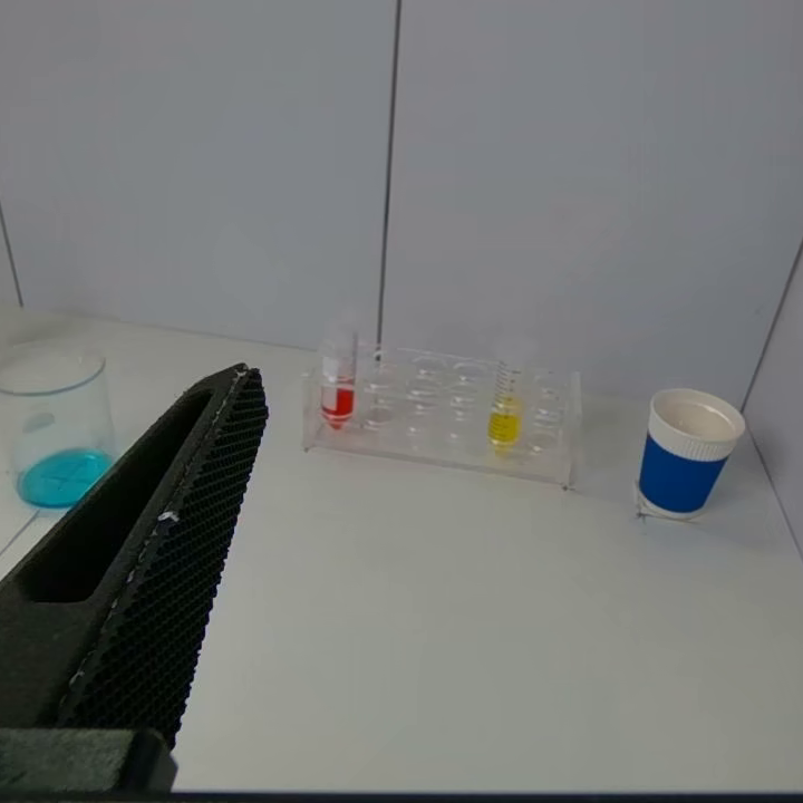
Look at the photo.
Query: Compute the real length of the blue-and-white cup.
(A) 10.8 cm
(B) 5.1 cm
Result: (A) 10.8 cm
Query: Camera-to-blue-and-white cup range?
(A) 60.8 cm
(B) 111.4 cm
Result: (A) 60.8 cm
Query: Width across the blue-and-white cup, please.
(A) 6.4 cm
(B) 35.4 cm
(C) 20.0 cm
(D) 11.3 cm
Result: (A) 6.4 cm
